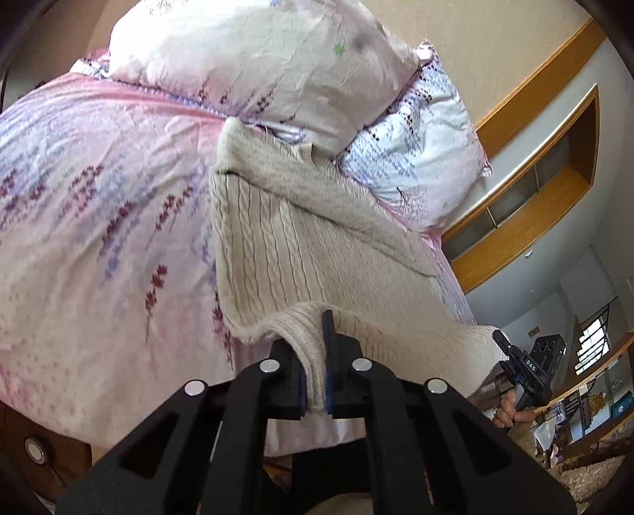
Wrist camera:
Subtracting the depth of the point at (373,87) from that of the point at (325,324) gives -10.4in.
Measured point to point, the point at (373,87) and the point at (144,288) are 18.8in apart.
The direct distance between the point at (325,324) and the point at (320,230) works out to 8.6in.
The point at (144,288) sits 5.4in from the camera.
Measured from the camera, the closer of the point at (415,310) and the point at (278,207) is the point at (278,207).
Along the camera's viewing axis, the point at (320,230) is 12.4in out.
